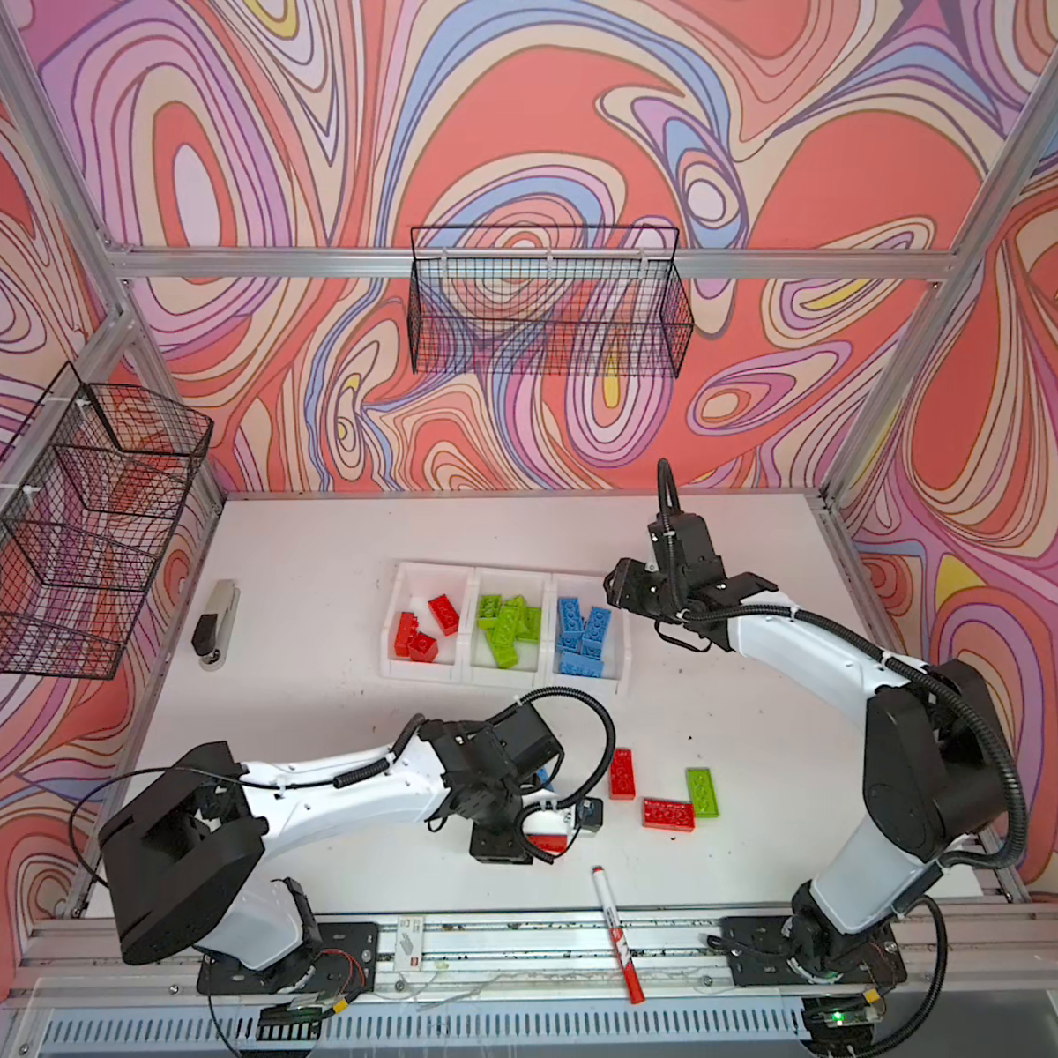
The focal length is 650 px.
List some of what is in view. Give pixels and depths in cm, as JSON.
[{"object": "black grey stapler", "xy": [211, 637], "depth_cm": 99.0}]
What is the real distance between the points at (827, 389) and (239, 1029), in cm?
124.0
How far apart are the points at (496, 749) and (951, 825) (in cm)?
37.7
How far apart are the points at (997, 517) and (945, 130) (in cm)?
50.5
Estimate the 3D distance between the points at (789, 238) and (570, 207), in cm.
32.2
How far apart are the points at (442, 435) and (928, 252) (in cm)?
79.6
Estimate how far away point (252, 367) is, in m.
1.070
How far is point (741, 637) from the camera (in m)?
0.644
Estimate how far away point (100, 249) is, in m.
0.882
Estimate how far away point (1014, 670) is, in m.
0.838
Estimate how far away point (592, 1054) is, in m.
0.705
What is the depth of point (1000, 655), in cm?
85.7
